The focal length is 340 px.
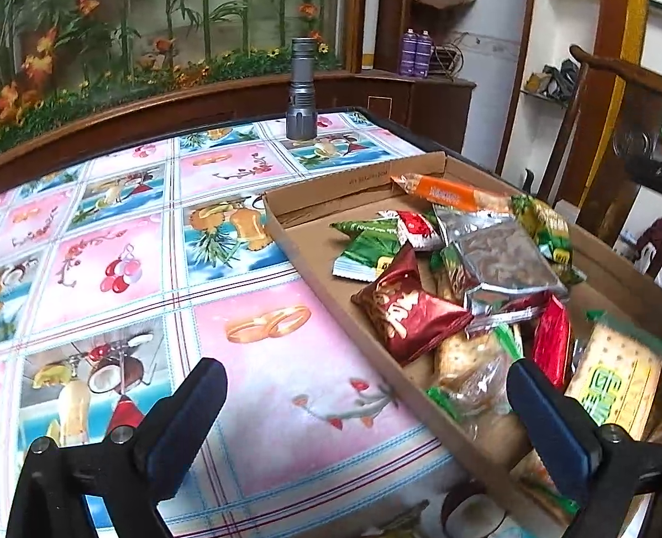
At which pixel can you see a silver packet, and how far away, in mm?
(507,260), 174 mm

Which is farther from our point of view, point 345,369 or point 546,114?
point 546,114

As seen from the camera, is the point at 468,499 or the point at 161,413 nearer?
the point at 161,413

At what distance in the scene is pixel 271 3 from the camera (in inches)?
40.20

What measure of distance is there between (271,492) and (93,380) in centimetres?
12.8

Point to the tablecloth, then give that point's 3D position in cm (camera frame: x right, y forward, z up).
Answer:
(120,249), at (-19.1, 26.4, 1.6)

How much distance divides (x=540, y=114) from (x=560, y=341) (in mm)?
1347

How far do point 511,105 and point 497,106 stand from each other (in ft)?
1.14

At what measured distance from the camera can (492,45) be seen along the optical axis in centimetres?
120.3

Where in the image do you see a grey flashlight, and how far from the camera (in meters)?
[303,94], 0.436 meters

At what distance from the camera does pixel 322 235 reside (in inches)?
10.86

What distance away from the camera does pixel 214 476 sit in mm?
130

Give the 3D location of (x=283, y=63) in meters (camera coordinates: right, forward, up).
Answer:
(-0.209, 1.162, 0.807)

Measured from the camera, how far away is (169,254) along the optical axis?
25.8cm

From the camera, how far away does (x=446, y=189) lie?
0.26 meters

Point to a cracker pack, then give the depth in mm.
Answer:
(618, 381), 109 mm

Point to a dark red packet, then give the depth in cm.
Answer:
(408, 315), 16.6 cm

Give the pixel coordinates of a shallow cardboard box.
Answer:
[314, 205]

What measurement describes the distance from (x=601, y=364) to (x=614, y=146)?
2.543 ft

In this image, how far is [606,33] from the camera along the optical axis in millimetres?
638

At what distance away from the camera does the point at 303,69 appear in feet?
1.36

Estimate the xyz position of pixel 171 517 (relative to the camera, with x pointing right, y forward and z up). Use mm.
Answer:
(-76, 111, -112)

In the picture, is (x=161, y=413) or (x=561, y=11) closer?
(x=161, y=413)
